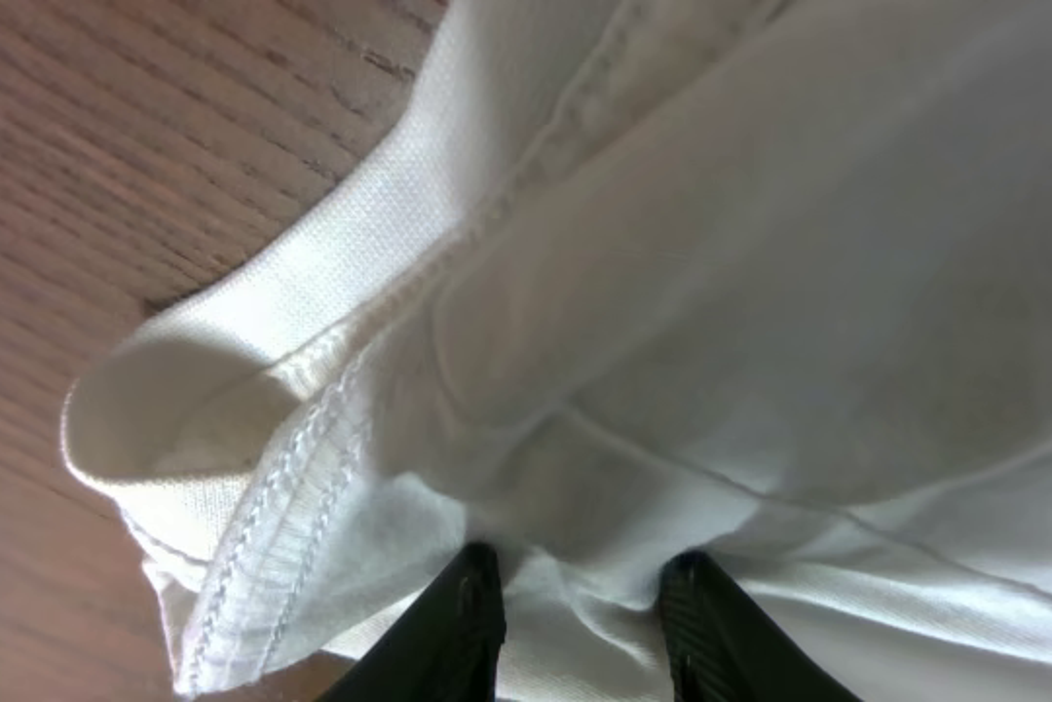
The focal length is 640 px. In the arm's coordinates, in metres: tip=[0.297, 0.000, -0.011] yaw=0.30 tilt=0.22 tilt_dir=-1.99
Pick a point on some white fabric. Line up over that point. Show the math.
White fabric: pixel (737, 291)
Spot straight below the gripper: (578, 576)
Gap right in the image ~ 0.016 m
Gap up in the image ~ 0.052 m
Image right, in the arm's axes = (cos(yaw), sin(yaw)) = (cos(0.30), sin(0.30)) = (0.955, 0.296)
Image up, in the arm's axes = (-sin(yaw), cos(yaw)) = (-0.296, 0.955)
Move = gap right * image right + gap up * image up = 0.016 * (0.955, 0.296) + 0.052 * (-0.296, 0.955) = (0.000, 0.054) m
Goal = tip + move = (0.297, 0.000) + (0.000, 0.054) = (0.297, 0.054) m
Length of the move = sqrt(0.000**2 + 0.054**2) = 0.054 m
Already lined up (within 0.02 m)? 0.054 >= 0.02, so no
